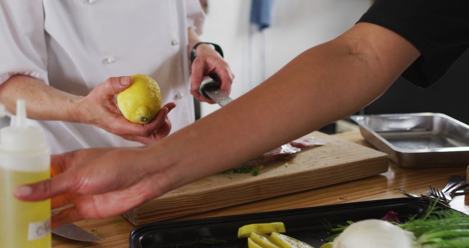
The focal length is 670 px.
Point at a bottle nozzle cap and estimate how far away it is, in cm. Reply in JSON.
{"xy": [21, 113], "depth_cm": 76.5}
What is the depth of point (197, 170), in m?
0.831
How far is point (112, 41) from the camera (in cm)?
131.5
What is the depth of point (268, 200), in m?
1.145
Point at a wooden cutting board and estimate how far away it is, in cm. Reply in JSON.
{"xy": [268, 181], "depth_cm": 113.7}
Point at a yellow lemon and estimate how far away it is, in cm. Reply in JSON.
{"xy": [140, 99], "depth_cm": 109.0}
